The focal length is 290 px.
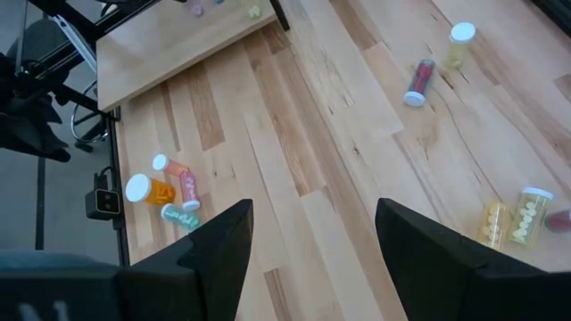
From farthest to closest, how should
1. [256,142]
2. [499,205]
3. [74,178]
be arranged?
[74,178] > [256,142] > [499,205]

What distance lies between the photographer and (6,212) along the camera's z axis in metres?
1.957

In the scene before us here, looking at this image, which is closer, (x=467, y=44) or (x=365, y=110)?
(x=467, y=44)

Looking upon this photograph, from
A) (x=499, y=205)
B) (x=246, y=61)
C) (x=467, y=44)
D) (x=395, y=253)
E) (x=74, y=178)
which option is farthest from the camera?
(x=74, y=178)

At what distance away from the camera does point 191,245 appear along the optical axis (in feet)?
0.225

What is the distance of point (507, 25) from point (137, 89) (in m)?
0.613

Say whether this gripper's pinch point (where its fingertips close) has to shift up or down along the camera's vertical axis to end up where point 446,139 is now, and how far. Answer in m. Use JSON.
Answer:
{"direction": "up", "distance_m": 0.049}

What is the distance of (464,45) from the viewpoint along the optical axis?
360 mm

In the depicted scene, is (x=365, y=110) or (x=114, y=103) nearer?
(x=365, y=110)

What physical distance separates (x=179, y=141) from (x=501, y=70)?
1.694 ft

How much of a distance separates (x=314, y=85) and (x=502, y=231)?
322 mm

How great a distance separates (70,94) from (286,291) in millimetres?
1636

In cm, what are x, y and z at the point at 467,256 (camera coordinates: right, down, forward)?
(3.9, 2.0, 6.1)

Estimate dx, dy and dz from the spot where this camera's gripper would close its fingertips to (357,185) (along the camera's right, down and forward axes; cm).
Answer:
(8.6, 1.4, 29.1)

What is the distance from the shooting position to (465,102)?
0.385 meters

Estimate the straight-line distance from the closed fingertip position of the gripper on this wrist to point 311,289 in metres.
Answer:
0.310

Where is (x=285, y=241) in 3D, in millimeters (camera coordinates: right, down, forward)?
(-2, 112, 411)

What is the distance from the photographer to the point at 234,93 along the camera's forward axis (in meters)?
0.523

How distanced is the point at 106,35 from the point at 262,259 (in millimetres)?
607

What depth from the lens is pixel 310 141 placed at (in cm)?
44.4

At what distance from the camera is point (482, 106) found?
37.6 cm

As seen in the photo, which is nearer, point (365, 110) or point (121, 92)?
point (365, 110)

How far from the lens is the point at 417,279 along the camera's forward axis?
7.6 cm

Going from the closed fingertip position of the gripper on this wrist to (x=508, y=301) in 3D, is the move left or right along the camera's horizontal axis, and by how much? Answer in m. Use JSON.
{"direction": "right", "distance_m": 0.027}

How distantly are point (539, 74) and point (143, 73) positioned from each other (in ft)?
2.080

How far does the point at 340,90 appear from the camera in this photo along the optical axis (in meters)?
0.454

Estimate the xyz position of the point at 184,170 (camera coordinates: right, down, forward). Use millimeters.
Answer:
(-177, 14, 494)
